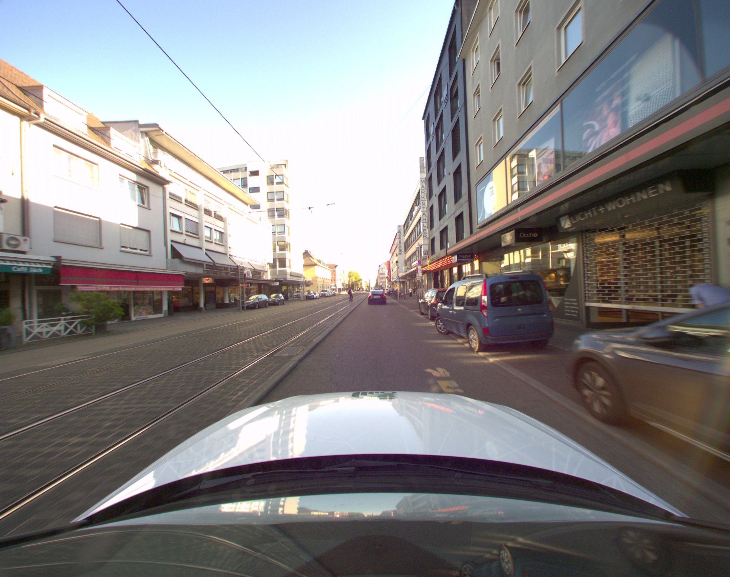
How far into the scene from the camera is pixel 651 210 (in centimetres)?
635

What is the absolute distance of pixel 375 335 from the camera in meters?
8.97

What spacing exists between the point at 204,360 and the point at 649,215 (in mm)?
11435

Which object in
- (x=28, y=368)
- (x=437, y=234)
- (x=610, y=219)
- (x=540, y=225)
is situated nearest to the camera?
(x=28, y=368)

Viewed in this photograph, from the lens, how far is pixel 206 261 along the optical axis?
25.8m

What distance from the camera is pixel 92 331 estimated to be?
1261 centimetres

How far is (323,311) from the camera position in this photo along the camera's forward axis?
19.6 meters

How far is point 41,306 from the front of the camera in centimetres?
1399

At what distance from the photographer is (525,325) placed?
5935 mm

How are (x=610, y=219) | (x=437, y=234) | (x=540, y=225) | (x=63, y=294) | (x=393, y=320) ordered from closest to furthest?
(x=610, y=219), (x=540, y=225), (x=393, y=320), (x=63, y=294), (x=437, y=234)

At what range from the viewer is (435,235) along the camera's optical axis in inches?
1081

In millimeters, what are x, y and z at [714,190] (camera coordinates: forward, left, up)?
(5014, -6594, 1818)

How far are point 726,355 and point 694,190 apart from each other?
540 centimetres

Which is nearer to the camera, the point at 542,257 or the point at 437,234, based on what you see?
the point at 542,257

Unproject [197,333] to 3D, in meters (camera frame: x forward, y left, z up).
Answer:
(10.64, 6.37, -1.71)

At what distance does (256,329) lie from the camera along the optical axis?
11232mm

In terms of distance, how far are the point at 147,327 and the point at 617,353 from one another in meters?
19.1

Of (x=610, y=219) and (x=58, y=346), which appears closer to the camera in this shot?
(x=610, y=219)

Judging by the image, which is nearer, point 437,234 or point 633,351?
point 633,351

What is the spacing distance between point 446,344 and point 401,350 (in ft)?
4.76

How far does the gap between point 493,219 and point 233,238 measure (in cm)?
3029

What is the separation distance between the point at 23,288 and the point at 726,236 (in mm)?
24029

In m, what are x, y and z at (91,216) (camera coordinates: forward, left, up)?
(16.50, 16.07, 4.21)
